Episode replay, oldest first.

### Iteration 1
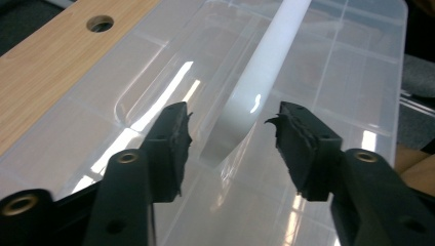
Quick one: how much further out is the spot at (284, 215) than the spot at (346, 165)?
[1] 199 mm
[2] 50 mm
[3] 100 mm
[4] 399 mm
[1]

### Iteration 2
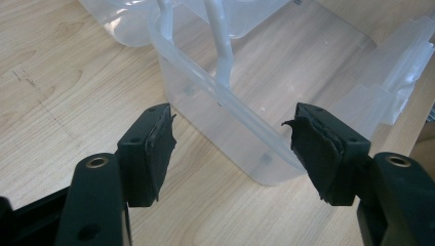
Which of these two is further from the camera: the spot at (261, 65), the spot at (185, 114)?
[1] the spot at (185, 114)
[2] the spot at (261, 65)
[2]
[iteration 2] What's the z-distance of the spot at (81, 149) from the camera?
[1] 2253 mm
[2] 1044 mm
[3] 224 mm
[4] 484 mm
[3]

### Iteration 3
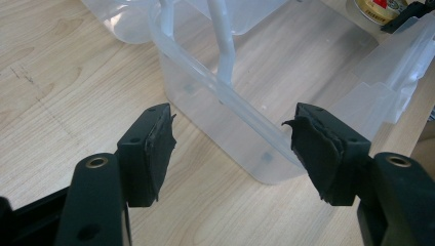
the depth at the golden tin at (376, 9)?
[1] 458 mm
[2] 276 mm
[2]
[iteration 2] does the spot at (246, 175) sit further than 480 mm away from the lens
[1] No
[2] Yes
[1]
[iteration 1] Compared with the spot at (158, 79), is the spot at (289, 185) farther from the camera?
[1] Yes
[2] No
[2]
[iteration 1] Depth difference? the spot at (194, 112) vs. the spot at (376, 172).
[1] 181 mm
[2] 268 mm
[2]
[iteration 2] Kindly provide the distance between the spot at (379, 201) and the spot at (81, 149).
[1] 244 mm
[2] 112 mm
[1]
